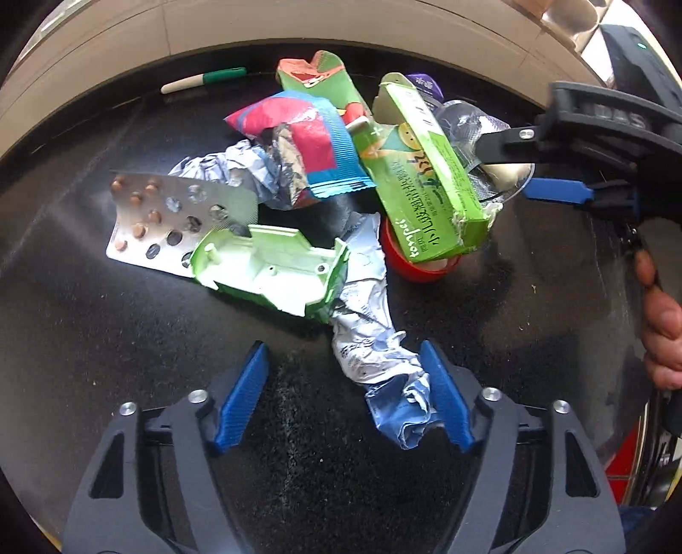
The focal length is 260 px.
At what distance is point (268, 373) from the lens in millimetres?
118

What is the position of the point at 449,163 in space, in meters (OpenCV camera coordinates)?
(0.051, -0.053, 0.108)

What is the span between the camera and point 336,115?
11.9 cm

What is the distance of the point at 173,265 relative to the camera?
12.8cm

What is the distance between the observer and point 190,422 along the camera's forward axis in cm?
5.9

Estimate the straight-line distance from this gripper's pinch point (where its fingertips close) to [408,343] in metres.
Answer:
0.04

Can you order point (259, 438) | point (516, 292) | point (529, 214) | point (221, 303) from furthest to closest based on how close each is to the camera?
point (529, 214) > point (516, 292) > point (221, 303) > point (259, 438)

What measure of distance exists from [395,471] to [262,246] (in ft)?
0.45

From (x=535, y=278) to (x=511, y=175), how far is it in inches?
3.35

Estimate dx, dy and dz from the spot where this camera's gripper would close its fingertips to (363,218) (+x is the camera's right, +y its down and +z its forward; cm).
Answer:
(1.3, -6.8, 1.6)

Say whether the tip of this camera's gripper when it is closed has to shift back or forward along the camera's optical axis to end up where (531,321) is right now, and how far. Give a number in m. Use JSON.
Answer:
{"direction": "forward", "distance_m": 0.025}

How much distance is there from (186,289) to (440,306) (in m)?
0.15

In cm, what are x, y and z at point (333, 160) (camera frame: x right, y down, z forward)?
(-0.4, -5.6, 11.8)

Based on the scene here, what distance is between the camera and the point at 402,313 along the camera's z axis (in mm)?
143

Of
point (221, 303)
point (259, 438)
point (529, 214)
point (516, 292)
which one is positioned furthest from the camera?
point (529, 214)

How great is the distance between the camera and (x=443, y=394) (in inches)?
3.37

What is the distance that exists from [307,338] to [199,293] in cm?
6.4

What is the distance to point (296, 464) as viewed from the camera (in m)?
0.10

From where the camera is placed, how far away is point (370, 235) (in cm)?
13.7

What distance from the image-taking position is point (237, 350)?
121 millimetres

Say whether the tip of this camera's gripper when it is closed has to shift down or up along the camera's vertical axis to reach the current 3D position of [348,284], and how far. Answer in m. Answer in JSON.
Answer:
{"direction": "up", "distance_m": 0.031}

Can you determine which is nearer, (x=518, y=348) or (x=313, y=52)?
(x=518, y=348)

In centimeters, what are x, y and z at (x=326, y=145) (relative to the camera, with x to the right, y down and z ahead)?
(-0.7, -6.2, 11.4)

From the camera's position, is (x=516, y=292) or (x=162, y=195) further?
(x=516, y=292)

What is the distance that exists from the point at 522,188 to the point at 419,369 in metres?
0.17

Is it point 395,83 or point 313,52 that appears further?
point 313,52

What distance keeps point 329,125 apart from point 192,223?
92mm
